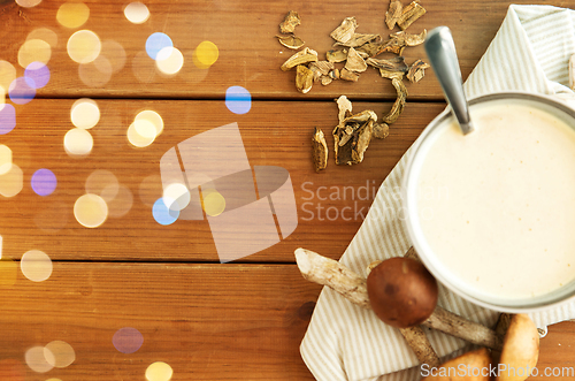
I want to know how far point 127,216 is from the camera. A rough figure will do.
49 centimeters.

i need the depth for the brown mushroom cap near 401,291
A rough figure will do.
39 centimeters.

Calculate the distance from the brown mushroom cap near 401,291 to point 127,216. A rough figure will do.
29 centimeters.

